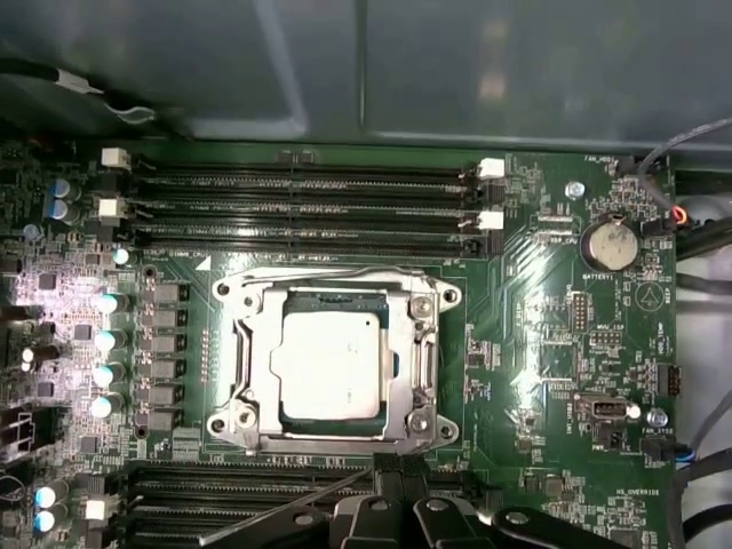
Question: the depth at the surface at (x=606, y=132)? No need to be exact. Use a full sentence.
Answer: Looking through the camera, the surface at (x=606, y=132) is about 0.18 metres away.

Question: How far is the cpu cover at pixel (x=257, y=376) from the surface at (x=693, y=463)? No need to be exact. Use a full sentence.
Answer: As the crow flies, the cpu cover at pixel (x=257, y=376) to the surface at (x=693, y=463) is 0.17 metres.

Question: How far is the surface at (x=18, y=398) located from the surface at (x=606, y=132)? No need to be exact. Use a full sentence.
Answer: A string stretched from the surface at (x=18, y=398) to the surface at (x=606, y=132) would measure 0.26 metres.

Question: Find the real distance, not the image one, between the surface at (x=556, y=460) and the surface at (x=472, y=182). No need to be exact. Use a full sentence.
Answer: The surface at (x=472, y=182) lies at a distance from the surface at (x=556, y=460) of about 0.12 metres.

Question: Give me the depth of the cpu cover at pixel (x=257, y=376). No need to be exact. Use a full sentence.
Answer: The camera sees the cpu cover at pixel (x=257, y=376) at a depth of 0.18 metres.

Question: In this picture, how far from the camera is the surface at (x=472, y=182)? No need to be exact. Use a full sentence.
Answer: Looking through the camera, the surface at (x=472, y=182) is about 0.18 metres away.

